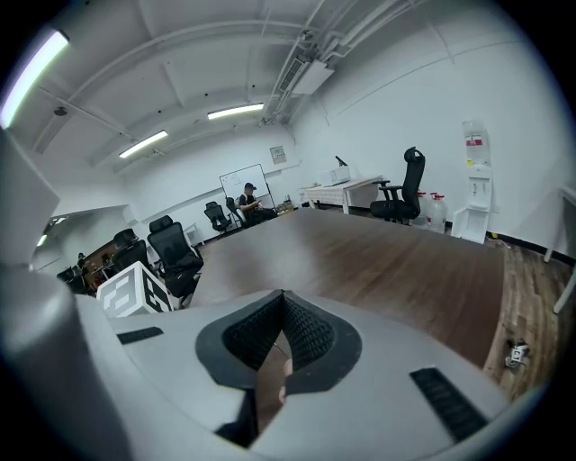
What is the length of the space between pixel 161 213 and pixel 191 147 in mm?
2127

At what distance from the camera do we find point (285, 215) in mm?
1111

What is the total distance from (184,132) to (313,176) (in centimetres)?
380.3

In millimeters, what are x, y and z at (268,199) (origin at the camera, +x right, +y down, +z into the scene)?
(-465, -753, 3838)

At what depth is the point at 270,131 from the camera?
3746mm

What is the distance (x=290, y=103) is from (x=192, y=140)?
9.691 ft

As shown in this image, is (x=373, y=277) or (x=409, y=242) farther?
(x=409, y=242)

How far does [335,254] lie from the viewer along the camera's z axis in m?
0.425

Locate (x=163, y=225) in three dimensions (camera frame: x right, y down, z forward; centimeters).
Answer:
(-171.4, -0.2, 154.9)

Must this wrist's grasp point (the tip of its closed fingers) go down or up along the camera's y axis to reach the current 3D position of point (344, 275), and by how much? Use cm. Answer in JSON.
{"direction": "down", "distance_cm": 7.5}

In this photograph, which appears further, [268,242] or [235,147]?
[235,147]

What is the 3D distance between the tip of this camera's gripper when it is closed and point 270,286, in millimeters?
295

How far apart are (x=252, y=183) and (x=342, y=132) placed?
8.126 ft

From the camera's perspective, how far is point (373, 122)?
1.642 meters

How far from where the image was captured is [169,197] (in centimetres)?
321.0

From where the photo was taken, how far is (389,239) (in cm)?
39.0

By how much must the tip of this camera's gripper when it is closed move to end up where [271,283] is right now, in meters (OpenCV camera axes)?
(-0.034, 0.119, 0.282)

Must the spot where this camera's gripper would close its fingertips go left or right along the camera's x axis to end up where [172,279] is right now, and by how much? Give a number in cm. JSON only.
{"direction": "left", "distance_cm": 125.6}

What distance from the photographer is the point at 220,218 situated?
344.7 centimetres

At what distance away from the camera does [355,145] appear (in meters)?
2.169

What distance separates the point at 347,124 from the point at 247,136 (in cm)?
282.6

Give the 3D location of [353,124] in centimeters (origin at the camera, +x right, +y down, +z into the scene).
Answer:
(124.6, -184.4, 199.9)

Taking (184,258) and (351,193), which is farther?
(351,193)

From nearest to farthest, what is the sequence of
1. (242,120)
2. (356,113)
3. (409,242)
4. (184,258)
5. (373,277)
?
(373,277) < (409,242) < (184,258) < (356,113) < (242,120)

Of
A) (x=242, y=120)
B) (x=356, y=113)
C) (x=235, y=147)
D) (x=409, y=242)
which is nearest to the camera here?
(x=409, y=242)

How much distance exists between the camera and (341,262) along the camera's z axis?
377 millimetres

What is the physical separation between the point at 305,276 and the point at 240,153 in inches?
165.17
